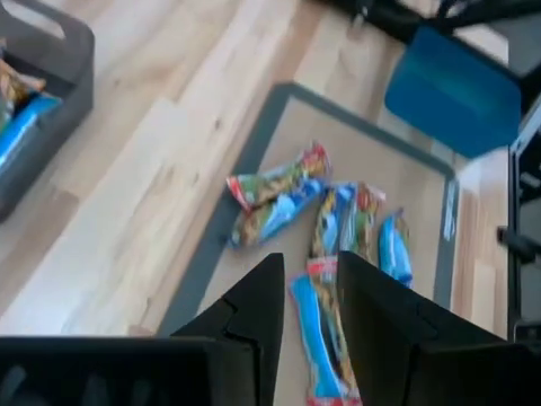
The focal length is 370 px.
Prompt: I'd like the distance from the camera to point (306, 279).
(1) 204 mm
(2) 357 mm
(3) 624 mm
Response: (2)

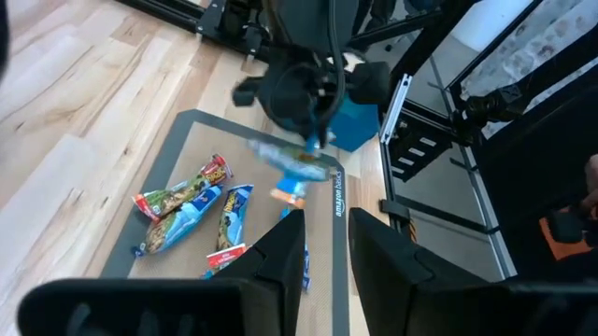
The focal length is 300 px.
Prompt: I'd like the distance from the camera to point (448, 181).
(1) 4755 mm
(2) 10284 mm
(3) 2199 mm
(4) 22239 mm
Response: (3)

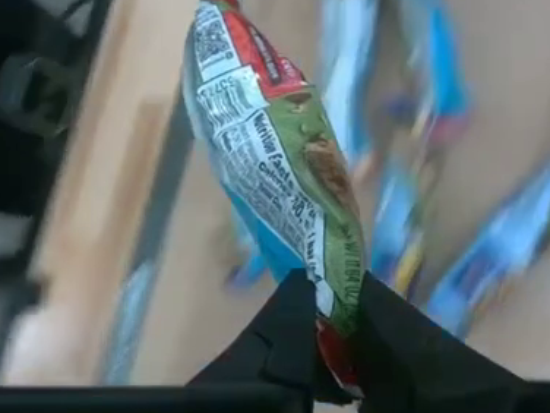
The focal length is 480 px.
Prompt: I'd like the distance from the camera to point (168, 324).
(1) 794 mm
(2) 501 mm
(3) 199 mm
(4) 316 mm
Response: (4)

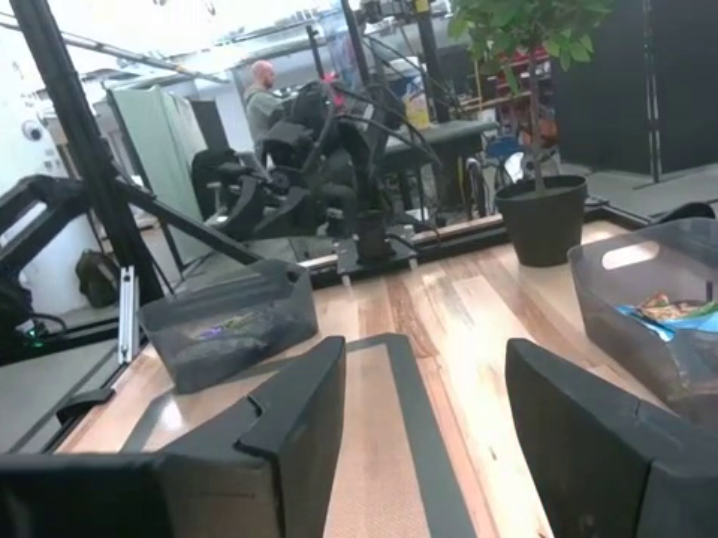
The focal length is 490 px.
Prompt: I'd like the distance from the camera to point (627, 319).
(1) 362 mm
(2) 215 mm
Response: (1)

